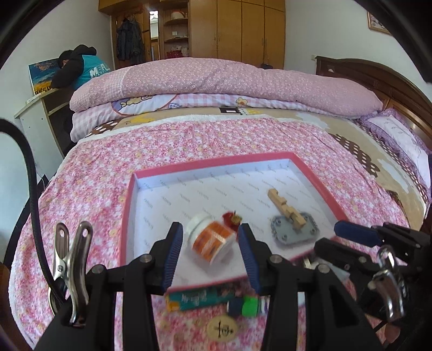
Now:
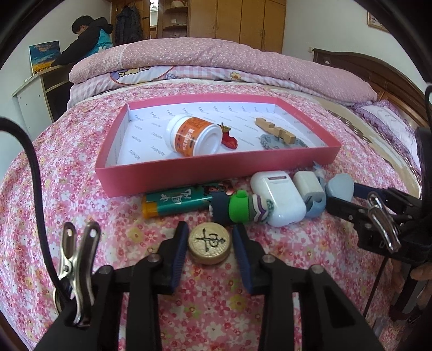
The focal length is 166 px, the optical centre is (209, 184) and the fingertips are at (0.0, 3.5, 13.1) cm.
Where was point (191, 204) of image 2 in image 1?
[206, 303]
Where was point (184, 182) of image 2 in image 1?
[200, 287]
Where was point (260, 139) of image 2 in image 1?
[271, 222]
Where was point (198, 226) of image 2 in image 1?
[214, 318]
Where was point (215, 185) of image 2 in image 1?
[226, 286]
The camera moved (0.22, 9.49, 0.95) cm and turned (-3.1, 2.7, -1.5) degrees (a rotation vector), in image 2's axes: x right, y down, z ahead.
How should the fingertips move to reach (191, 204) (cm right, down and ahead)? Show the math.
In image 1: (206, 303)
Lens distortion: too large to triangulate
Estimated depth ~ 13.0 cm
Right of the camera = (x - centre x) * depth / focal length = (191 - 209) * 13.0 / 166 = -1.4 cm
Down from the camera = (y - centre y) * depth / focal length = (204 - 184) * 13.0 / 166 = 1.6 cm
Offset = (right, down, depth) - fingertips = (-1.4, 1.6, 13.0) - (0.0, 3.5, 13.1) = (-1.4, -1.9, -0.1) cm
Between the fingers? no
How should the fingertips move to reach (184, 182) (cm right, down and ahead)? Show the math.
In image 1: (200, 287)
Lens distortion: too large to triangulate
Estimated depth ~ 13.6 cm
Right of the camera = (x - centre x) * depth / focal length = (184 - 209) * 13.6 / 166 = -2.0 cm
Down from the camera = (y - centre y) * depth / focal length = (182 - 184) * 13.6 / 166 = -0.2 cm
Offset = (right, down, depth) - fingertips = (-2.0, -0.2, 13.6) - (0.0, 3.5, 13.1) = (-2.0, -3.7, 0.5) cm
Between the fingers? no
